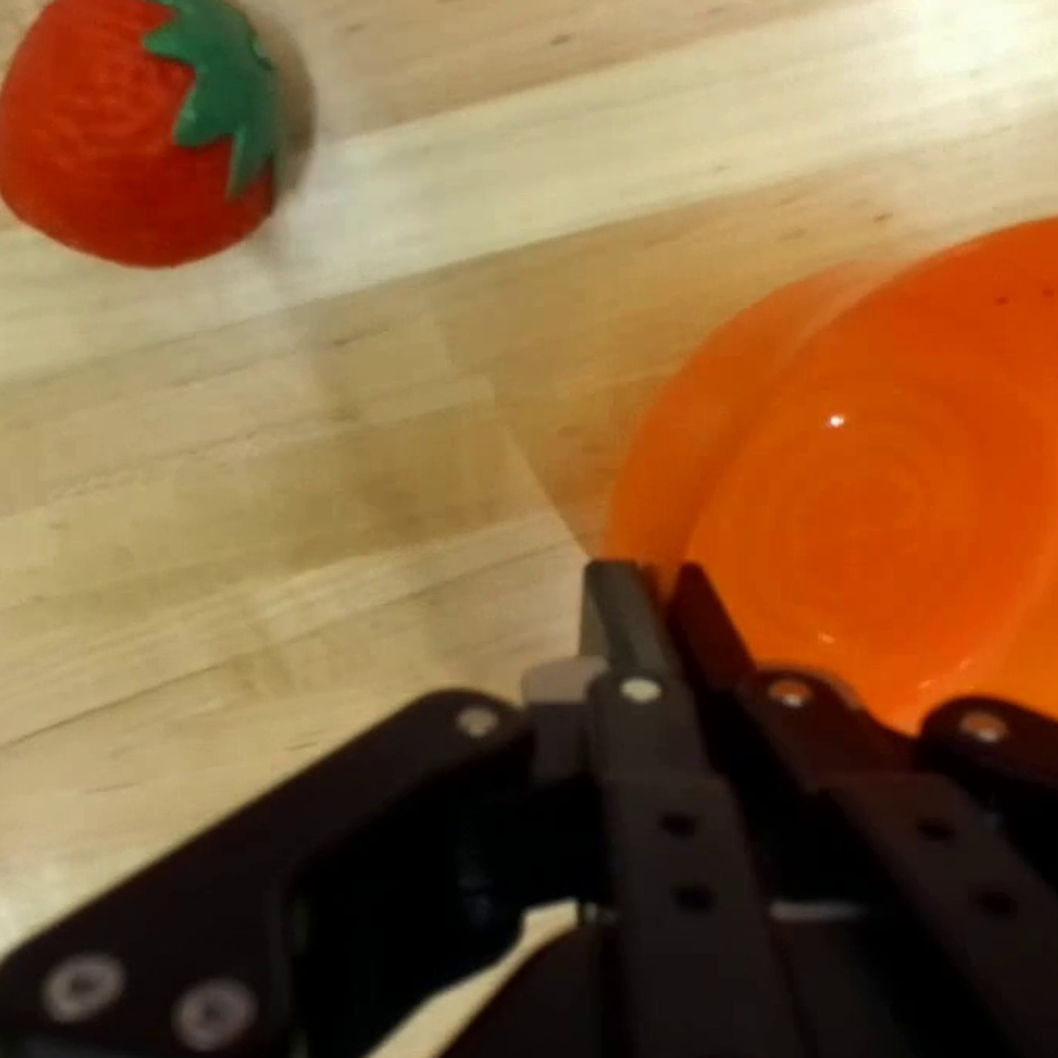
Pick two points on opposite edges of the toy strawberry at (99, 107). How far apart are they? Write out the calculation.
Actual size ≈ 4.3 cm
Edges: (0, 91), (283, 139)
Apparent size = √((283 − 0)² + (139 − 91)²) = 287 px
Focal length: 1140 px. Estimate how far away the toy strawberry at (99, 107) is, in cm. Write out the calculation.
Distance = focal length × actual size / apparent size = 1140 × 4.3 / 287 = 17.1 cm
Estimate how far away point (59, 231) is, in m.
0.184
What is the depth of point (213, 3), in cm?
17.5
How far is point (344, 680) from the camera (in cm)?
24.6
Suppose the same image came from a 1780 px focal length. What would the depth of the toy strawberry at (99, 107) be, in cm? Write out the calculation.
Distance = focal length × actual size / apparent size = 1780 × 4.3 / 287 = 26.7 cm
